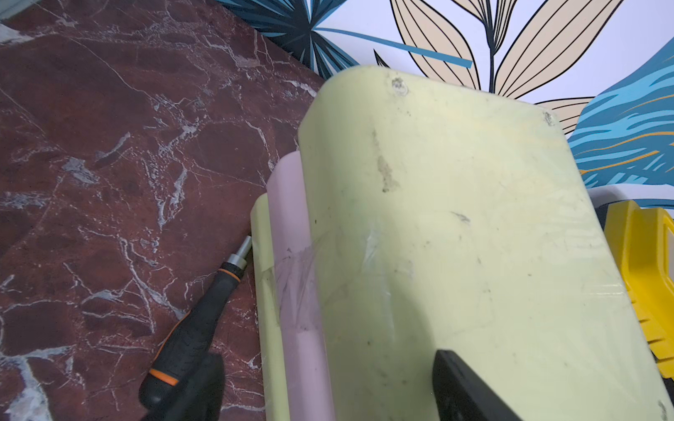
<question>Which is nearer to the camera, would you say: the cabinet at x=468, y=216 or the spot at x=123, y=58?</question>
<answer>The cabinet at x=468, y=216 is nearer the lens.</answer>
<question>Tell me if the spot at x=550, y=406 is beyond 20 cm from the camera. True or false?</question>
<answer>false</answer>
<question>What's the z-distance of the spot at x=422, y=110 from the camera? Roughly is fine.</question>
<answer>Roughly 14 cm.</answer>
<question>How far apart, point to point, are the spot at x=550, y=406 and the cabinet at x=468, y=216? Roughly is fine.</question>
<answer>About 8 cm.</answer>
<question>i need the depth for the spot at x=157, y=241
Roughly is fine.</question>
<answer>Roughly 27 cm.</answer>
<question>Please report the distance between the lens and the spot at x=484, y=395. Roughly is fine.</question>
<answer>I'd estimate 7 cm.</answer>
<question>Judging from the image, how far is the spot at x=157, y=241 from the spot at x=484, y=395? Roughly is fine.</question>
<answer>The distance is about 29 cm.</answer>
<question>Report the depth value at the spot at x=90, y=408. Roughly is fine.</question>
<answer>Approximately 22 cm.</answer>
